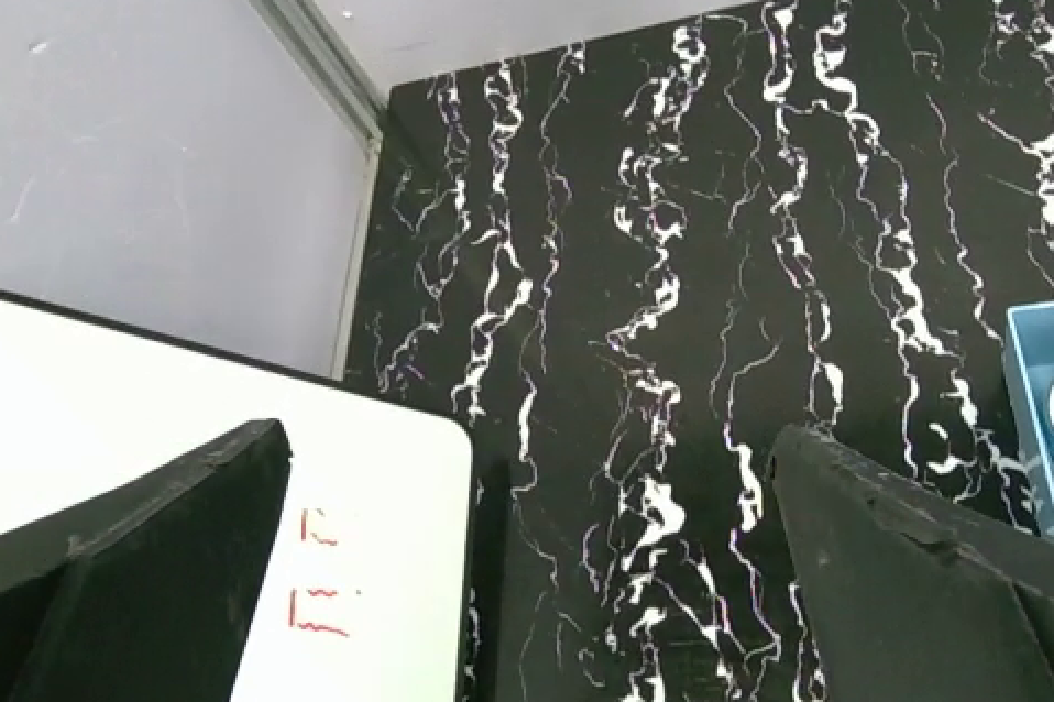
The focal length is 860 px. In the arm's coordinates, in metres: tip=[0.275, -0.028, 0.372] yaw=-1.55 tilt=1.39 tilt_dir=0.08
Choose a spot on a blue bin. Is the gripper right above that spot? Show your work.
Blue bin: at (1050, 335)
Spot straight below the gripper: (765, 687)
Error right in the picture ≈ 0.168 m
Error up in the picture ≈ 0.155 m
Picture right, in the arm's axes = (cos(yaw), sin(yaw)) = (cos(-1.55), sin(-1.55)) = (0.021, -1.000)
Picture up, in the arm's axes = (-sin(yaw), cos(yaw)) = (1.000, 0.021)
Move = error right × picture right + error up × picture up = 0.168 × (0.021, -1.000) + 0.155 × (1.000, 0.021) = (0.159, -0.165) m
Goal = tip + move = (0.275, -0.028) + (0.159, -0.165) = (0.434, -0.193) m
Distance to move = √(0.159² + (-0.165)²) = 0.229 m
Lined up (within 0.02 m)? 0.229 ≥ 0.02, so no
